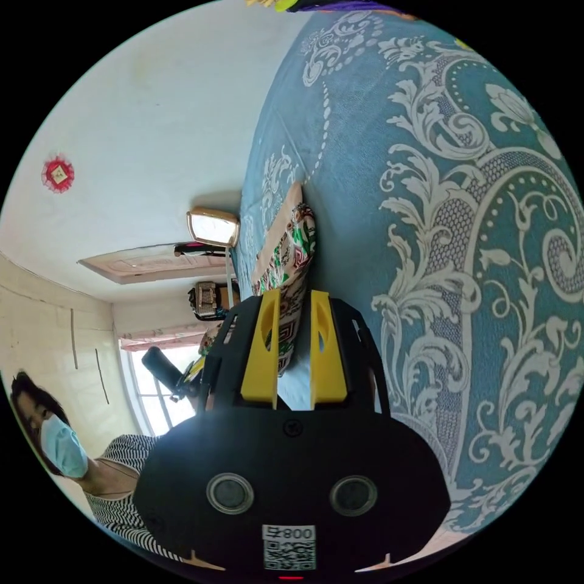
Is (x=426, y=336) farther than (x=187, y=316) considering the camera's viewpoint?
No

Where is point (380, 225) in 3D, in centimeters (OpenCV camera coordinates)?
(9.5, -7.9, 16.4)

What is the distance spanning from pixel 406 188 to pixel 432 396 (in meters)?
0.200

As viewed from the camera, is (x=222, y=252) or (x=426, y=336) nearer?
(x=426, y=336)

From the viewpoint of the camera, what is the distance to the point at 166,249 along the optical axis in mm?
1737

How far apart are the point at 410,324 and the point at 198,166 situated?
1285 millimetres

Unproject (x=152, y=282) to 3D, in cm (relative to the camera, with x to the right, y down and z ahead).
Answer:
(-275.2, -28.9, 264.5)

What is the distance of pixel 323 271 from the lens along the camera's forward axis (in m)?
0.284

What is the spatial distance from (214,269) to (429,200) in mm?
3350

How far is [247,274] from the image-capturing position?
3.913 ft

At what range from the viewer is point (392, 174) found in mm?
132

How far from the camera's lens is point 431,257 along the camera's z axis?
116 mm

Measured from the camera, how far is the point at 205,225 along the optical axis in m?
1.346

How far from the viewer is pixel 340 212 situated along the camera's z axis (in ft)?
0.731

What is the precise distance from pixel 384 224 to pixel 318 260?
0.147 meters

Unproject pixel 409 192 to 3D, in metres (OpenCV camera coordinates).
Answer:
(0.110, -0.099, 0.122)

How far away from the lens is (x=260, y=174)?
2.047 feet

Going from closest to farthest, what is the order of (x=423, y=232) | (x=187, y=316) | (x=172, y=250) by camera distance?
1. (x=423, y=232)
2. (x=172, y=250)
3. (x=187, y=316)

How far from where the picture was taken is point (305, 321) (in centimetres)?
36.6

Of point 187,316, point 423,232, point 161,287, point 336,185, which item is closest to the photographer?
point 423,232

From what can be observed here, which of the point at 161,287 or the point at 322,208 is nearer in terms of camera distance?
the point at 322,208

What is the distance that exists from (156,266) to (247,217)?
2.403m

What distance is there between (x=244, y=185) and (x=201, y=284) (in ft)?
9.080
